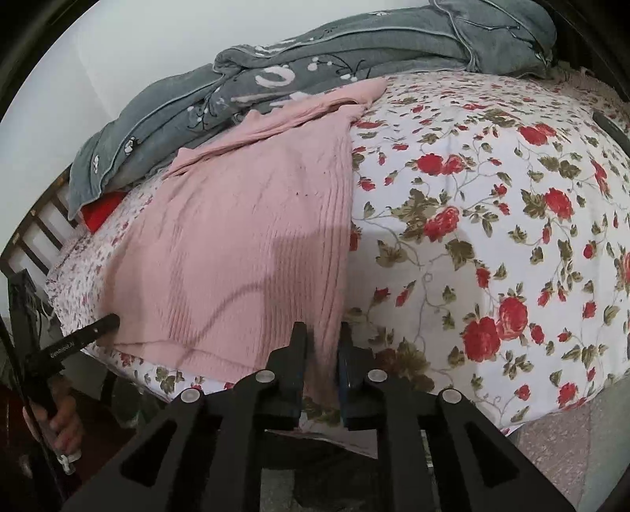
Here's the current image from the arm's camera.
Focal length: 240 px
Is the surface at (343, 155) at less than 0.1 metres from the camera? no
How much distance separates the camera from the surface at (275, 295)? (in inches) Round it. The depth is 5 inches.
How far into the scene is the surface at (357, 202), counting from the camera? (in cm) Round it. I'd say 13 centimetres.
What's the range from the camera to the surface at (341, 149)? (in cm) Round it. 16 centimetres, roughly.
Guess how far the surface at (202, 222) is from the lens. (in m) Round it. Maybe 0.18 metres.
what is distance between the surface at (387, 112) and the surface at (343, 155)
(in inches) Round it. They're about 4 inches apart.
